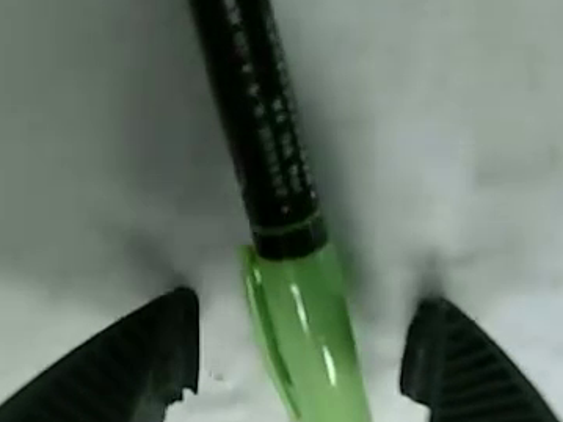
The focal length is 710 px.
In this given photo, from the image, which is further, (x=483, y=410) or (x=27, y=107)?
(x=27, y=107)

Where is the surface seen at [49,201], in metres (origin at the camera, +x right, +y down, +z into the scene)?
(-0.044, -0.002, 0.131)

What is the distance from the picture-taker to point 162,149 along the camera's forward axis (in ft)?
0.417

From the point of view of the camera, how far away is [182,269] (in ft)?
0.454

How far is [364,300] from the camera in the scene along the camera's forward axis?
143 millimetres

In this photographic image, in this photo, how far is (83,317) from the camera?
14.2 cm

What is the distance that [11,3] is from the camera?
0.115m

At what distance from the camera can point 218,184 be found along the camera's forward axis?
0.131 m

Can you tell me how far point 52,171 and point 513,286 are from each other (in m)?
0.091

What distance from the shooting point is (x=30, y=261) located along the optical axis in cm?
13.6

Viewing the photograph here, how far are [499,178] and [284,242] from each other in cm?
4.1

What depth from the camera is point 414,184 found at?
0.132 metres

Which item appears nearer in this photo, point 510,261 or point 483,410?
point 483,410

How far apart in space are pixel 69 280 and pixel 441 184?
0.243 ft

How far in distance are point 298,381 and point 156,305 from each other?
0.036m

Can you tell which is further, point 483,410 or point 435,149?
point 435,149

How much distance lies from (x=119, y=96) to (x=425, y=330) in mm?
66

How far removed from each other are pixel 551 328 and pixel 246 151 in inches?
2.89

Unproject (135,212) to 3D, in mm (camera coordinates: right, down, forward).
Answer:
(-28, 0, 132)

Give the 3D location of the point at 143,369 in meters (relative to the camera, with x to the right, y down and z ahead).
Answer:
(-0.022, 0.025, 0.110)

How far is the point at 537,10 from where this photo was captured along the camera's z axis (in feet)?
0.387
